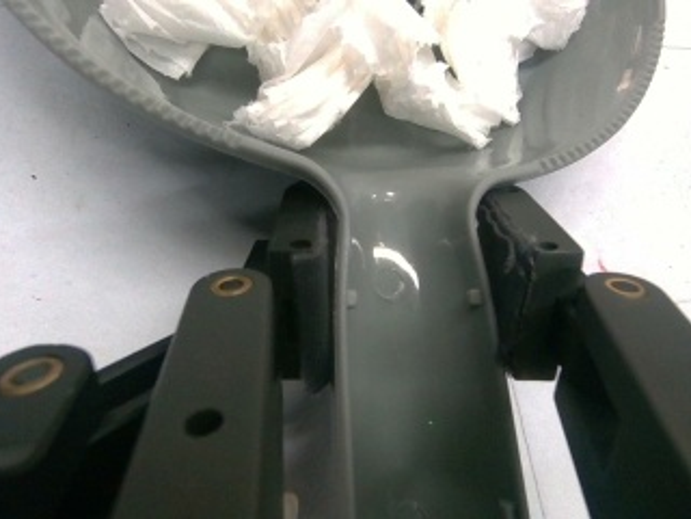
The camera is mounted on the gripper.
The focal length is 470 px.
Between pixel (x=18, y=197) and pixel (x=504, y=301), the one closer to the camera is pixel (x=504, y=301).
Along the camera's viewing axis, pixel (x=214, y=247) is 10.5 cm out.
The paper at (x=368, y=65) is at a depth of 9.2 cm.
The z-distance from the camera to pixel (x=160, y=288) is 10.0 cm.
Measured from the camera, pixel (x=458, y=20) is 10.1 cm away.
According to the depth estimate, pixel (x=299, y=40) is 9.0 cm from the camera.
